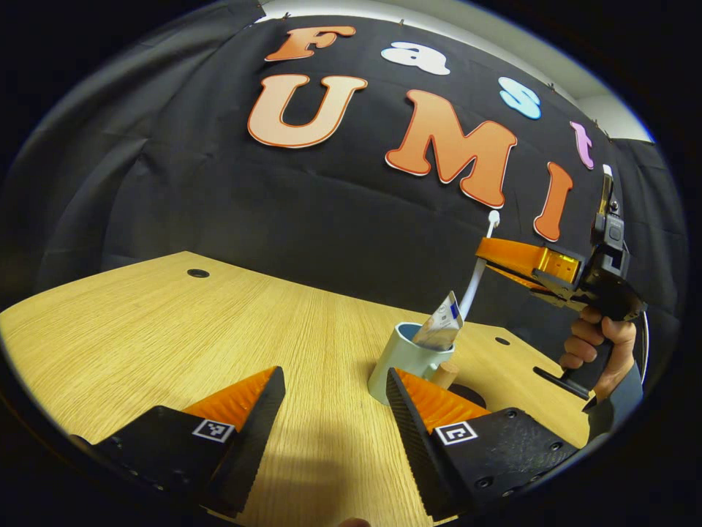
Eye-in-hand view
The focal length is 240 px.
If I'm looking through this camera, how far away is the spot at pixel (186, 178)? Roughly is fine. Seen from the camera, the spot at pixel (186, 178) lies at a depth of 22 inches.
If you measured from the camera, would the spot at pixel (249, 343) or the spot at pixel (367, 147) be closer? Looking at the spot at pixel (249, 343) and the spot at pixel (367, 147), the camera sits closer to the spot at pixel (249, 343).
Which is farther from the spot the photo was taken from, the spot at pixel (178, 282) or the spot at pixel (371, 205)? Given the spot at pixel (178, 282) and the spot at pixel (371, 205), the farther one from the lens is the spot at pixel (371, 205).
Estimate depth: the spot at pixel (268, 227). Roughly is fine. The camera sees the spot at pixel (268, 227) at a depth of 25 inches.
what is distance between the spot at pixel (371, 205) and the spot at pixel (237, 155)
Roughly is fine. As the crow flies, the spot at pixel (371, 205) to the spot at pixel (237, 155) is 17 inches.
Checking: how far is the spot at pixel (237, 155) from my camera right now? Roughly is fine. The spot at pixel (237, 155) is at a depth of 22 inches.
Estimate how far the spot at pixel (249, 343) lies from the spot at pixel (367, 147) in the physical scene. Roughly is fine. As the crow flies, the spot at pixel (367, 147) to the spot at pixel (249, 343) is 24 inches.
